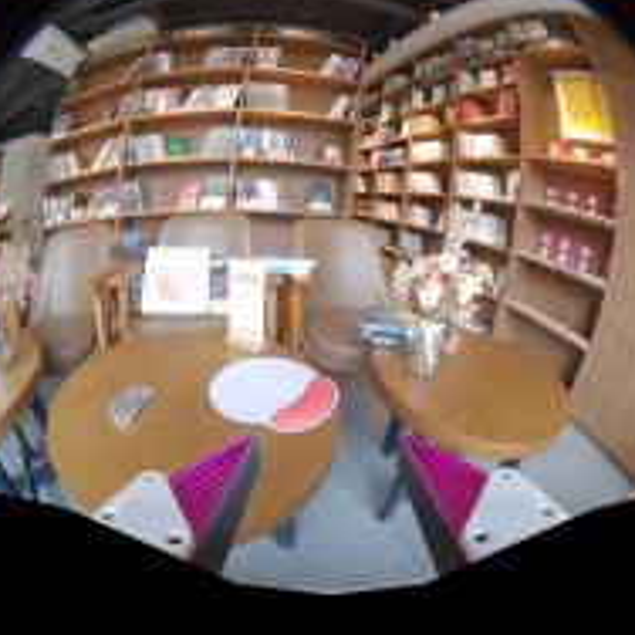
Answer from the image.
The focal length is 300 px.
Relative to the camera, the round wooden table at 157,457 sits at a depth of 14.5 in.
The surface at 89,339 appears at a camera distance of 34.7 in.
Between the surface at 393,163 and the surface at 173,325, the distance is 131.5 in.
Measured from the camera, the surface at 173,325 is 40.6 in away.
